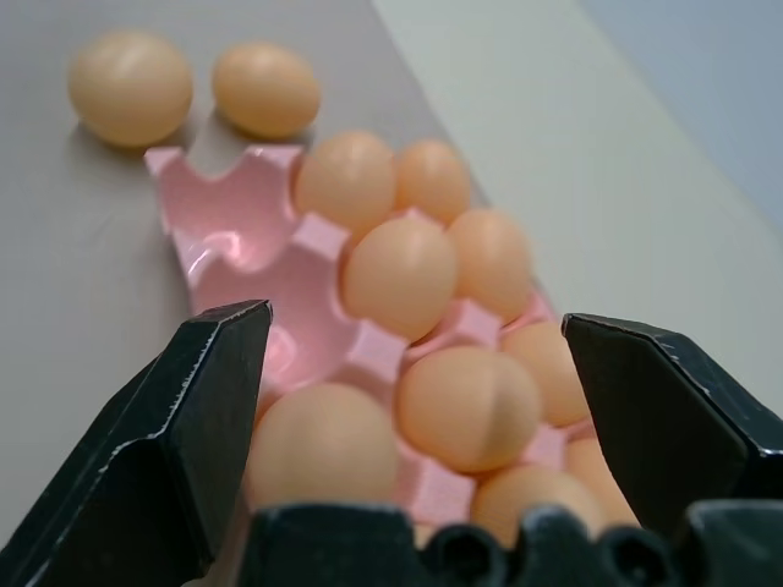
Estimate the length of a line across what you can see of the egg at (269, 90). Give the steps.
Physical size ≈ 4.9 cm
Edge pixels: (212, 76), (320, 103)
Apparent size = √((320 - 212)² + (103 - 76)²) = 111 px
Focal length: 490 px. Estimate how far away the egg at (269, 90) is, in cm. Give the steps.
Distance = focal length × physical size / apparent size = 490 × 4.9 / 111 = 21.6 cm
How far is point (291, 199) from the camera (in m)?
0.184
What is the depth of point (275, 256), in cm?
16.3
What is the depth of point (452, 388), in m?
0.144
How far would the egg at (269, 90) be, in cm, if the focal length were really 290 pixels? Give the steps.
Distance = focal length × physical size / apparent size = 290 × 4.9 / 111 = 12.8 cm
